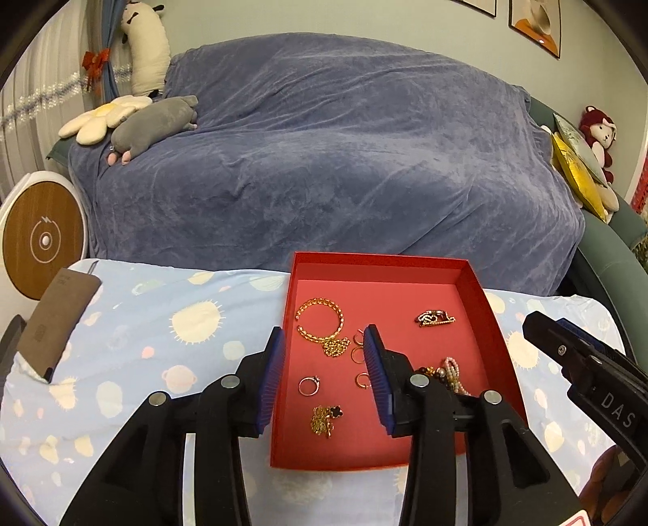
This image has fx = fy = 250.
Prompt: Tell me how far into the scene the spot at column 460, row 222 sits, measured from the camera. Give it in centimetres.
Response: 69.3

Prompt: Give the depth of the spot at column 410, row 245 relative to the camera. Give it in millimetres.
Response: 735

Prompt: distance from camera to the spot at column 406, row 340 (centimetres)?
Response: 27.9

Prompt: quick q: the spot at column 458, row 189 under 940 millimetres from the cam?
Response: Yes

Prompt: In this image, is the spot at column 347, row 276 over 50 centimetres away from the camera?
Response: No

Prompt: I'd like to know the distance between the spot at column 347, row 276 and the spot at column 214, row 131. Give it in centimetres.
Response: 91.0

